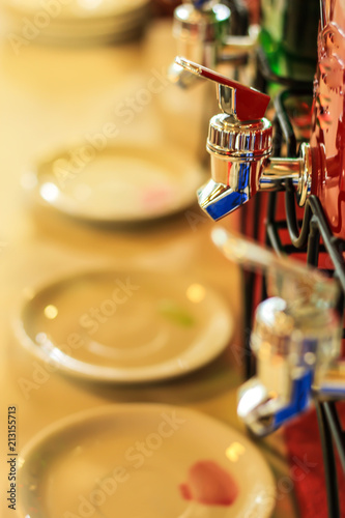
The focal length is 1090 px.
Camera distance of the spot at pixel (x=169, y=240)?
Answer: About 849 mm.
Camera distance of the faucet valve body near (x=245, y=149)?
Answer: About 511 mm.
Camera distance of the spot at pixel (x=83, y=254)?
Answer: About 822 mm.
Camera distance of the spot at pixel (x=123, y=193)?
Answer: About 896 mm.
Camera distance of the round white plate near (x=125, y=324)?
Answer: About 735 mm.
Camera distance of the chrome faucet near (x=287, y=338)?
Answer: About 429 mm.
